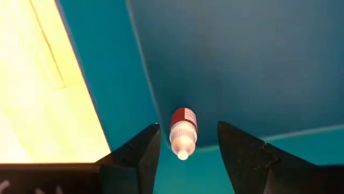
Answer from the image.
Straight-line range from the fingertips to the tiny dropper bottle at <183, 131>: 0.006 m.
